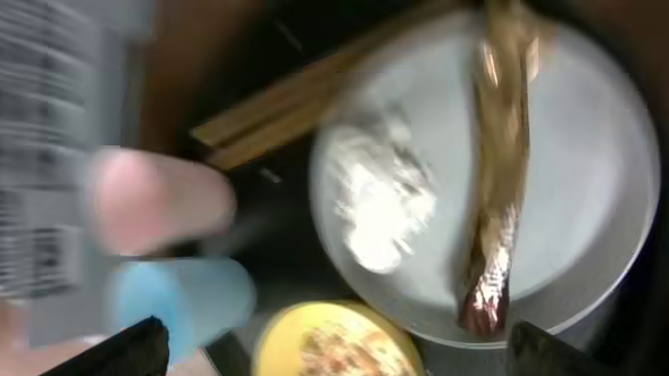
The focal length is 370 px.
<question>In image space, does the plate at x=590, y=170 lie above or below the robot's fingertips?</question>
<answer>above</answer>
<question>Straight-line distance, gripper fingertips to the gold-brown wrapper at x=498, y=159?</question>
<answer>17.6 centimetres</answer>
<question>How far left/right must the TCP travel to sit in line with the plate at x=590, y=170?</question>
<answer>14.2 centimetres to the right</answer>
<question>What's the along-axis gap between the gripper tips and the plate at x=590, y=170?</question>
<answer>12.4 centimetres</answer>
